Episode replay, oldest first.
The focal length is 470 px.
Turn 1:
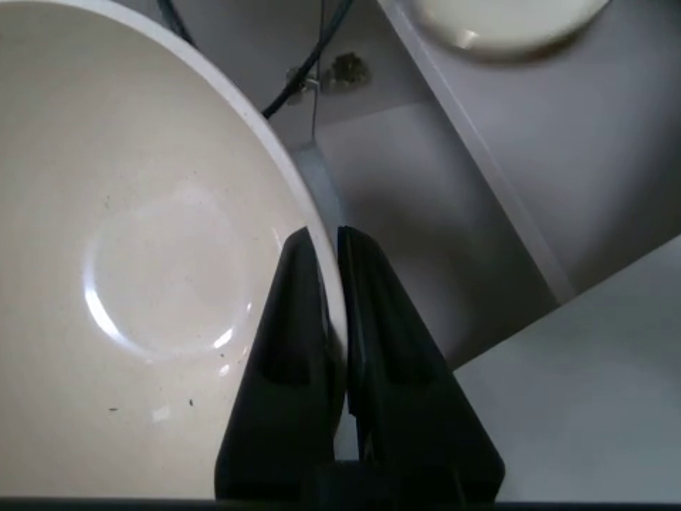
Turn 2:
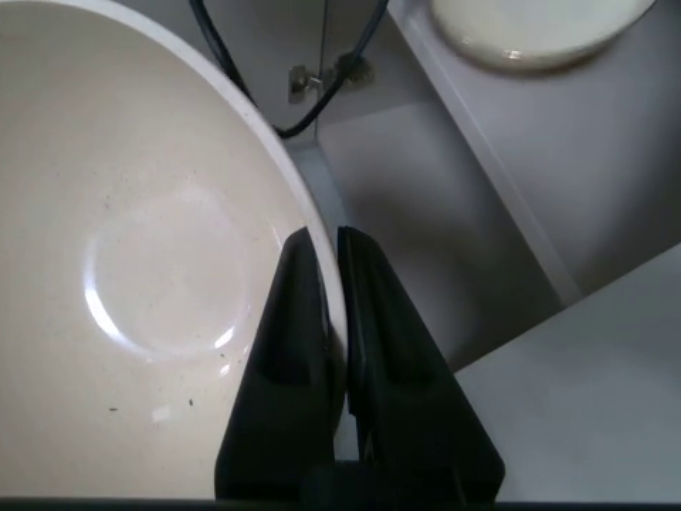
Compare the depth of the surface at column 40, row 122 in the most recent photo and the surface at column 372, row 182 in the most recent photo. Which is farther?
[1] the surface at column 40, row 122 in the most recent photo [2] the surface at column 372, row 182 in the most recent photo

2

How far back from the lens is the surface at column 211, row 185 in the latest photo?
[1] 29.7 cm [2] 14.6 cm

2

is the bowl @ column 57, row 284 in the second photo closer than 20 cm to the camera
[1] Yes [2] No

1

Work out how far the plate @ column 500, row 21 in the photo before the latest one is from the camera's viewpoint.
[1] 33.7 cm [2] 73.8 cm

1

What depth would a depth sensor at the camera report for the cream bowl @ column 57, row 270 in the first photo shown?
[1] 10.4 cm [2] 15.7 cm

2

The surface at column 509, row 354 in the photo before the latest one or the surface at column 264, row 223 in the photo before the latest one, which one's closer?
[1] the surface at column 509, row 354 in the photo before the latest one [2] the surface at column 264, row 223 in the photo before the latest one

2

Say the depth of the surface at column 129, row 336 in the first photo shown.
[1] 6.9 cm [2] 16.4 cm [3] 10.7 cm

2

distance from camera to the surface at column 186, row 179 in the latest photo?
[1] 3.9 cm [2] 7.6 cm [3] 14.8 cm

3

